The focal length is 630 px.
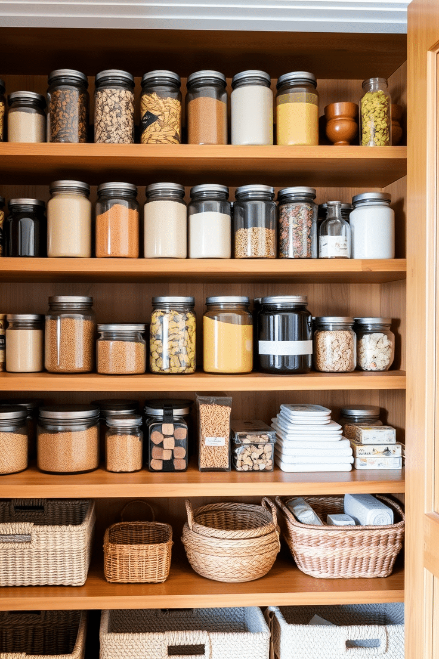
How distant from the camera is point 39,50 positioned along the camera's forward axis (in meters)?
1.82

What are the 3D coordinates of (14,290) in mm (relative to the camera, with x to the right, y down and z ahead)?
(-655, -125, 1981)

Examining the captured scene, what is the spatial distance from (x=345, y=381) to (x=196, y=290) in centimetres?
59

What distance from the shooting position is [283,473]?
1769 millimetres

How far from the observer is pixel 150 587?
1.67 m

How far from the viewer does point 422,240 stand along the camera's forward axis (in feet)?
4.39

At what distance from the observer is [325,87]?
2.10 m

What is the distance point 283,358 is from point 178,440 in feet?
1.22

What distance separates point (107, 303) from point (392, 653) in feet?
4.36

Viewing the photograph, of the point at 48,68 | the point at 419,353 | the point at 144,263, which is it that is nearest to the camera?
the point at 419,353

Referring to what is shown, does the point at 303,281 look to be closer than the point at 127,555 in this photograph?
No

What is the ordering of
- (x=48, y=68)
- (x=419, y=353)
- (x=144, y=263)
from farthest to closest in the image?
(x=48, y=68)
(x=144, y=263)
(x=419, y=353)

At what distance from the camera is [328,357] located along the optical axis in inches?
70.0

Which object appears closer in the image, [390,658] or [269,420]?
[390,658]

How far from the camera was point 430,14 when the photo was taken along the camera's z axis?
132cm

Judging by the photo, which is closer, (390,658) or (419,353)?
(419,353)

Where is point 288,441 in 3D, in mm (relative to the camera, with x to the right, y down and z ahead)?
(197, 319, 1773)

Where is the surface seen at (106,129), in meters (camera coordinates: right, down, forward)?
(-0.30, -0.52, 1.67)

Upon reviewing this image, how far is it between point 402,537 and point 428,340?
0.74 metres

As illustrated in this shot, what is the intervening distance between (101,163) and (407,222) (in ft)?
2.64

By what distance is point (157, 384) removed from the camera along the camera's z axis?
1.64 metres

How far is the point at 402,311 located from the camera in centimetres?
193

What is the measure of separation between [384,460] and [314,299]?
0.57 m
